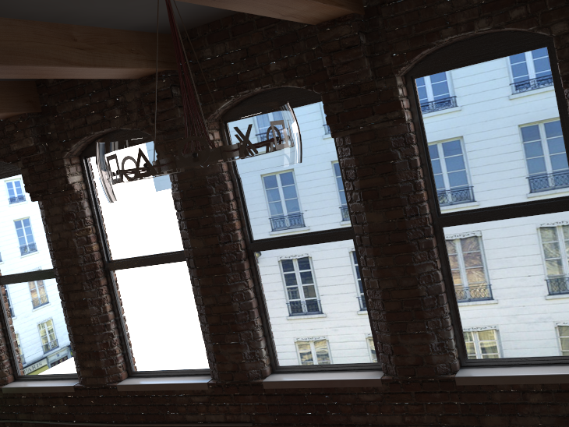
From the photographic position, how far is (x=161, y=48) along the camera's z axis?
4923mm

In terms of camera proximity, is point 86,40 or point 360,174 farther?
point 360,174

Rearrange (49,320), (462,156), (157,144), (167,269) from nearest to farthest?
1. (157,144)
2. (462,156)
3. (167,269)
4. (49,320)

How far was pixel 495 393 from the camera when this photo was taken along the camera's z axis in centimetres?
454

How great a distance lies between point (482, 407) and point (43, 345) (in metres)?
4.09

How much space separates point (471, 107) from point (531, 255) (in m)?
1.02

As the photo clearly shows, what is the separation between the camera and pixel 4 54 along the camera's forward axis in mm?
3624

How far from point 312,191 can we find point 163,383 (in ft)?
6.90

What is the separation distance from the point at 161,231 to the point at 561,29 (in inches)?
132

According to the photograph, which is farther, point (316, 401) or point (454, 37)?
point (316, 401)

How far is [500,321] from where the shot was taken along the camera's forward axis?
462 cm

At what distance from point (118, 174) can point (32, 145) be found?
11.8 feet

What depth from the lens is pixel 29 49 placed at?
12.4 feet

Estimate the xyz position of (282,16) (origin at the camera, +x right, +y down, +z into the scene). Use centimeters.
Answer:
(-1, -112, 392)

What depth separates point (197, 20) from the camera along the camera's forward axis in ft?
15.7

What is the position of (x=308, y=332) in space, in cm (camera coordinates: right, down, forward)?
(18, 90, 526)

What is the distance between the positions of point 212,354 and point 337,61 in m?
2.53

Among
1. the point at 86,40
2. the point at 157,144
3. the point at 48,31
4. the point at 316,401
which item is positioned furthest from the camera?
the point at 316,401

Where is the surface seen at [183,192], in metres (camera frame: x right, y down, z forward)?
(-0.79, -0.17, 5.34)

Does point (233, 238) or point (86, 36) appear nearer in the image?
point (86, 36)

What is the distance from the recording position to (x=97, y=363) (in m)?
6.03

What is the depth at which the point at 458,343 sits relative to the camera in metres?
4.76

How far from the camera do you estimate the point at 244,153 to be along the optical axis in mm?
2366
